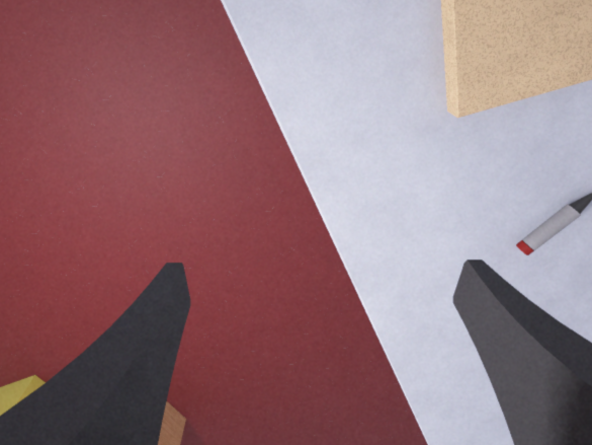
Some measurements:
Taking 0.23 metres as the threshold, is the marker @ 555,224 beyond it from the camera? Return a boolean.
True

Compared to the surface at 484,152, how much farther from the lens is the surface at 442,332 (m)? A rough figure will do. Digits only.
0.13

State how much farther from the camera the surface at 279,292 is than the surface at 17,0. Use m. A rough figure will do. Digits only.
0.51

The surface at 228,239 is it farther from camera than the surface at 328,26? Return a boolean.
True

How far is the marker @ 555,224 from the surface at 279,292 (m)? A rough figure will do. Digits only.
1.08

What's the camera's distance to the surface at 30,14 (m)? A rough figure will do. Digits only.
0.88

